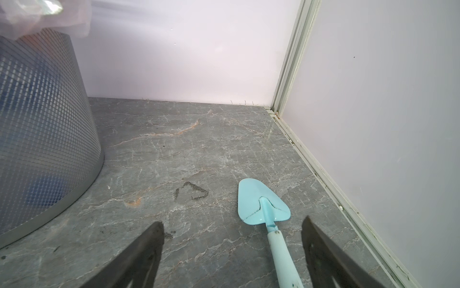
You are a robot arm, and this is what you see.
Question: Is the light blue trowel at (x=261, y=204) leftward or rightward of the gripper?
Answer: I'd say right.

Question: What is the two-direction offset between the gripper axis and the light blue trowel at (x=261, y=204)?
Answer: The gripper should go 41 mm to the right and 83 mm down.

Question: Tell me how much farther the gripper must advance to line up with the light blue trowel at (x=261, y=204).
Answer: Still 94 mm.

